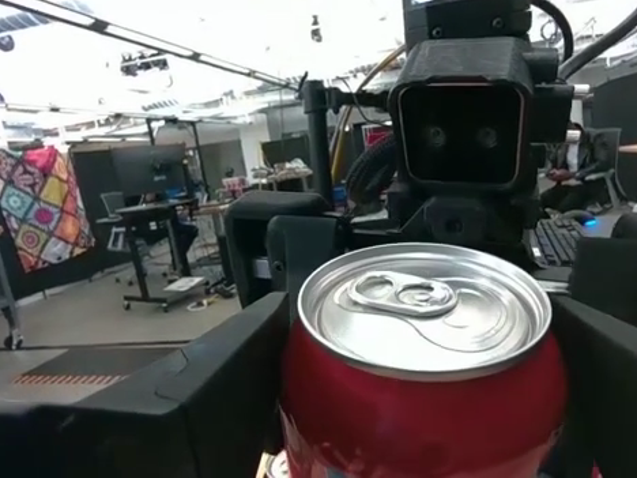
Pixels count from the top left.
I need the distance between the fingertips and the red cola can. Reply in plain English.
Around 1.4 inches to the red cola can.

